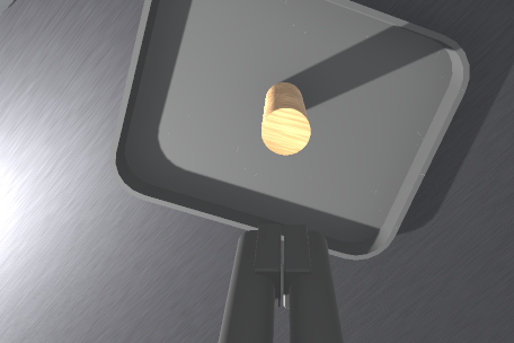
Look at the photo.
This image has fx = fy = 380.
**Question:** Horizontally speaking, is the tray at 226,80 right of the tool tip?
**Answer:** No

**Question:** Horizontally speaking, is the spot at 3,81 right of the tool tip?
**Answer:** No

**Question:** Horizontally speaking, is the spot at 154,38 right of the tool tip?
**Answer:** No

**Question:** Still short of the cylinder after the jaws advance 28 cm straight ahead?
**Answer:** No

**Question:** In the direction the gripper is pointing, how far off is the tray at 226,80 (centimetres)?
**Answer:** About 21.5 cm.

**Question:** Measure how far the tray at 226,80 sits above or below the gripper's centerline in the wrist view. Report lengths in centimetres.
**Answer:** A correction of 1.5 cm up.

